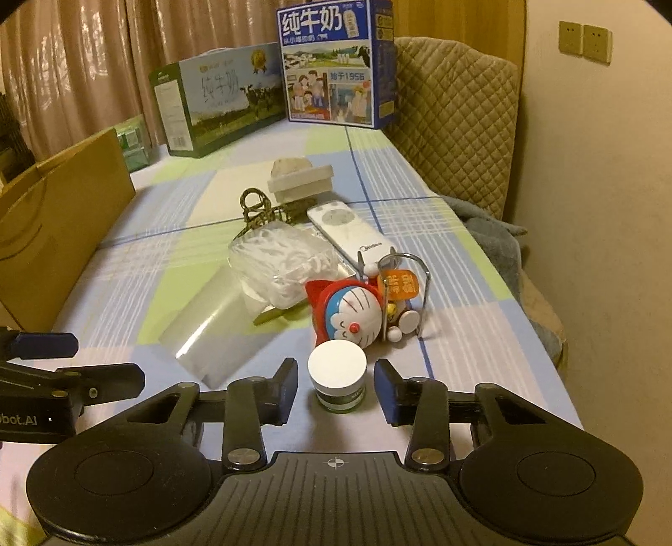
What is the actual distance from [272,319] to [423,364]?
113 mm

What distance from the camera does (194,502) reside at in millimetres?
41

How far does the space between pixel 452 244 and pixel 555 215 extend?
0.62m

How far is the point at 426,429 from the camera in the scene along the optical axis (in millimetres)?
67

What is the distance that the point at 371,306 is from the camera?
181mm

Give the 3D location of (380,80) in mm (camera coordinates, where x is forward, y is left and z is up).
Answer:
(497, -85, 399)

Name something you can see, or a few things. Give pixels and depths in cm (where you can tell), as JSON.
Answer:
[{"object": "small white-lidded jar", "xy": [337, 376], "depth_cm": 15.8}, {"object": "Doraemon toy", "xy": [353, 311], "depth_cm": 17.6}, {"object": "white remote", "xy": [349, 231], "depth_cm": 28.2}, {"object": "wire rack", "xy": [427, 285]}, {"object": "desk", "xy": [462, 294], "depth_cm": 23.5}]

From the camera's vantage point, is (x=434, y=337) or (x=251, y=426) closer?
(x=251, y=426)

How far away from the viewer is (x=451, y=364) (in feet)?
0.63

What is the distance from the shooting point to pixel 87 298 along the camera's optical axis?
26.6cm

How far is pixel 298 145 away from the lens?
51.6 cm

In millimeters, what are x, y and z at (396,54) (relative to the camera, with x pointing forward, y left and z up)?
(545, -134, 523)

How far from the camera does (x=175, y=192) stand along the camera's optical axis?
16.75 inches

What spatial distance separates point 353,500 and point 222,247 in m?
0.30

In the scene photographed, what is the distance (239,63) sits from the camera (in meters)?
0.49

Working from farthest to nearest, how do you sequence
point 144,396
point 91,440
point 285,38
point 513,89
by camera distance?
1. point 513,89
2. point 285,38
3. point 144,396
4. point 91,440

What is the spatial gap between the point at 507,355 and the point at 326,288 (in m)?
0.13
